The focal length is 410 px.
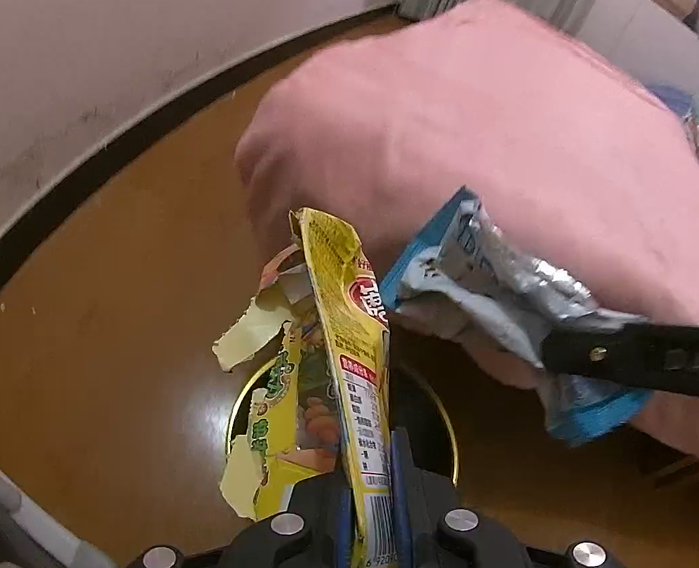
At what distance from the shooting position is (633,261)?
0.39 m

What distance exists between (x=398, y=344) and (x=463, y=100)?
0.45 meters

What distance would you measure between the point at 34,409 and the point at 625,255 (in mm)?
897

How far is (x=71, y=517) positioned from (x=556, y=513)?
85.0 cm

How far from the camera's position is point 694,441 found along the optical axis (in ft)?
1.56

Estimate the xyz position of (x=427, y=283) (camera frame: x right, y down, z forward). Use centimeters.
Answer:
(4.0, -0.1, 21.1)

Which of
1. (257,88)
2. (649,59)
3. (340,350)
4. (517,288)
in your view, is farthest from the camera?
(649,59)

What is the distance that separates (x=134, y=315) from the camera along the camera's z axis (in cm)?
68.1

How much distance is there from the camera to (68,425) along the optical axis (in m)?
0.53

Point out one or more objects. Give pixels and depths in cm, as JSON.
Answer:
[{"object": "blue bag", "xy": [485, 289], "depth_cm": 19.2}, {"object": "pink blanket", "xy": [500, 129], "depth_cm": 52.9}, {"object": "torn yellow snack wrapper", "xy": [346, 361], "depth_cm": 11.7}]

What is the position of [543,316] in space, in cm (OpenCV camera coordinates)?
(9.0, 1.3, 17.6)

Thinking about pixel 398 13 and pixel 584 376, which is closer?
pixel 584 376

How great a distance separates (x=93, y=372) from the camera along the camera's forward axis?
0.60 meters

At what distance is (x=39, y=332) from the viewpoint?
2.001ft

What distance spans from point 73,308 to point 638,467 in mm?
1267

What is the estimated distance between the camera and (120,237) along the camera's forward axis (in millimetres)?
782

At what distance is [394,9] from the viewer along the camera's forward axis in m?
2.24

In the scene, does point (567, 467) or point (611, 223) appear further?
point (567, 467)
